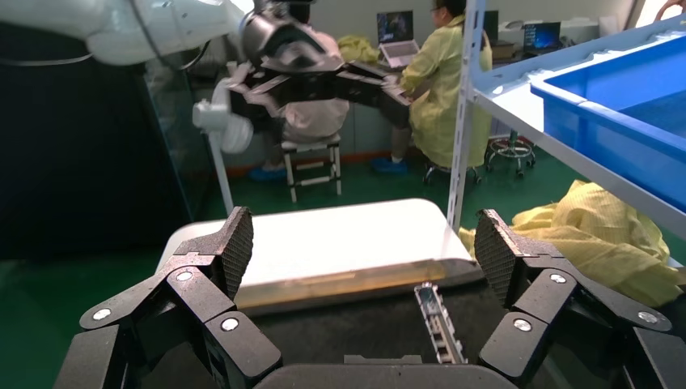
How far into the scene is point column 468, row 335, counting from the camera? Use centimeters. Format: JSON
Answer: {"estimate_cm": 48.4}
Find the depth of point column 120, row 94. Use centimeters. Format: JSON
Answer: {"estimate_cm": 147.1}
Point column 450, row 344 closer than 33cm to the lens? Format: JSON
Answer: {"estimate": false}
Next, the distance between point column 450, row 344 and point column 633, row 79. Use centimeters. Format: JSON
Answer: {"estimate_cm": 39.8}
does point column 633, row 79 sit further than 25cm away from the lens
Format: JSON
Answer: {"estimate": true}
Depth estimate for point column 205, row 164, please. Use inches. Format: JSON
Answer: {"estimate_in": 93.4}
